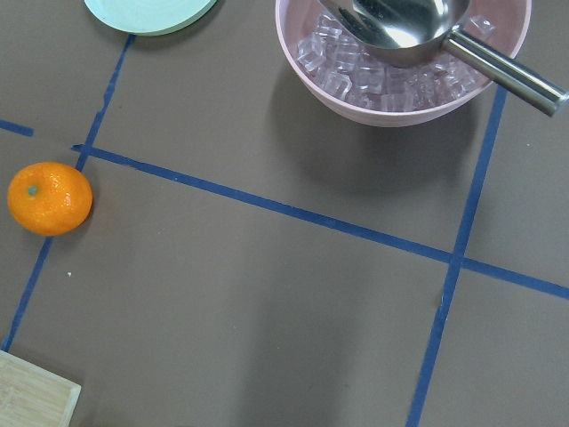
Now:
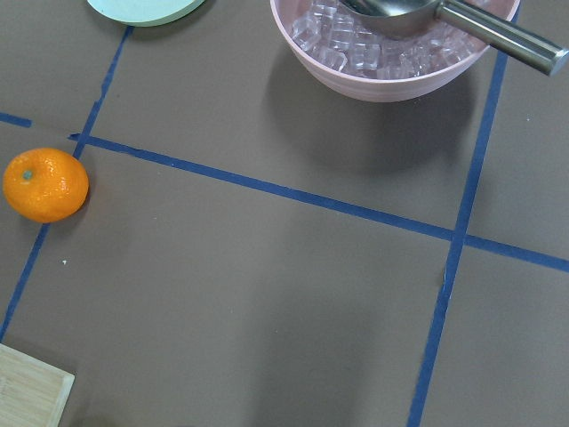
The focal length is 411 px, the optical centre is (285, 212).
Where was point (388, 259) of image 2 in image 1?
[387, 280]
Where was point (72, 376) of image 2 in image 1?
[79, 387]
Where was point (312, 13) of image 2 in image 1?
[317, 34]
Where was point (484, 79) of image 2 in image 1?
[486, 102]
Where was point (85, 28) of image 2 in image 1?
[86, 34]
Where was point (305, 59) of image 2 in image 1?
[308, 85]
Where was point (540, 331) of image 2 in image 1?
[531, 353]
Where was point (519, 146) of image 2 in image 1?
[519, 171]
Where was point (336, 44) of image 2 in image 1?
[341, 65]
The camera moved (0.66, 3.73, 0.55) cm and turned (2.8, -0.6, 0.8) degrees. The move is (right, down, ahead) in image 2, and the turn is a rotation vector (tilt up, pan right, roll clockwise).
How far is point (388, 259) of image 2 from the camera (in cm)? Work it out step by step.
Match in image 1: (387, 280)
Lens distortion: small
Corrected for the turn = (387, 280) rotated by (-2.8, 0.6, -0.8) degrees = (394, 300)
Disparity in y = 300 - 259 = 41 px
Pixels from centre = 300 - 212 = 88 px
Depth = (focal length · move down - pixels from centre · move ahead) / disparity = (411 · 3.73 - 88 · 0.55) / 41 = (1533.03 - 48.4) / 41 = 1484.63 / 41 = 36.2 cm
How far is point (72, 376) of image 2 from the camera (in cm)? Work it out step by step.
Match in image 1: (79, 387)
Lens distortion: small
Corrected for the turn = (79, 387) rotated by (-2.8, 0.6, -0.8) degrees = (82, 413)
Disparity in y = 413 - 376 = 37 px
Pixels from centre = 413 - 212 = 201 px
Depth = (focal length · move down - pixels from centre · move ahead) / disparity = (411 · 3.73 - 201 · 0.55) / 37 = (1533.03 - 110.55) / 37 = 1422.48 / 37 = 38.4 cm
